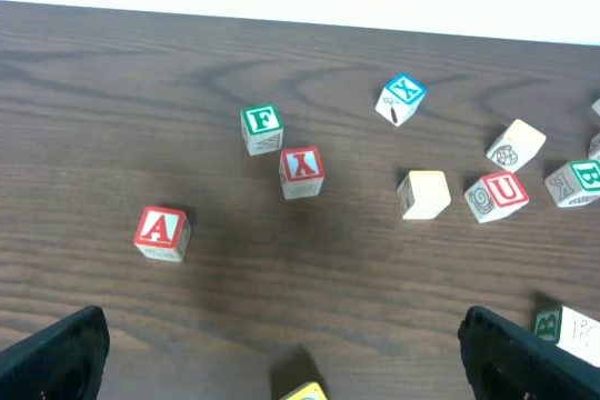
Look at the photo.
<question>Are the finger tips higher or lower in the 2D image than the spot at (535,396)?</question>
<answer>Higher.</answer>
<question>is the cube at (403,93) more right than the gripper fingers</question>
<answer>Yes.</answer>
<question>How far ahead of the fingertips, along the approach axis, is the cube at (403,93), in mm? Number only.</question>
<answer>273</answer>
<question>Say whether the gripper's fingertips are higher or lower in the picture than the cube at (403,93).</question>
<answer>Lower.</answer>
